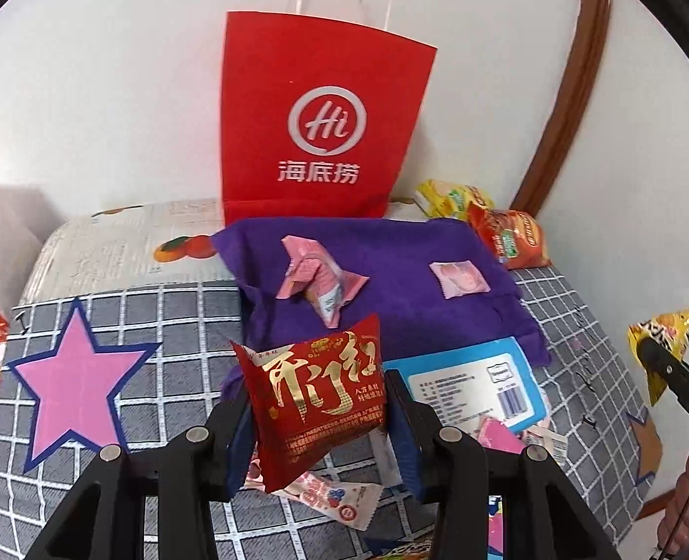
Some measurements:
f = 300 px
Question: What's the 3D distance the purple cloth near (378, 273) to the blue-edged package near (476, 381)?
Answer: roughly 185mm

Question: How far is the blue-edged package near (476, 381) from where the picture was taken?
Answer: roughly 216mm

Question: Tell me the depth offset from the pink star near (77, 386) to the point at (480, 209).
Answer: roughly 268mm

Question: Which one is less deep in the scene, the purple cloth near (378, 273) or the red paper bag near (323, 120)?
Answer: the red paper bag

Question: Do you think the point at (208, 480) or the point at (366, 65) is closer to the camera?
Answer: the point at (208, 480)

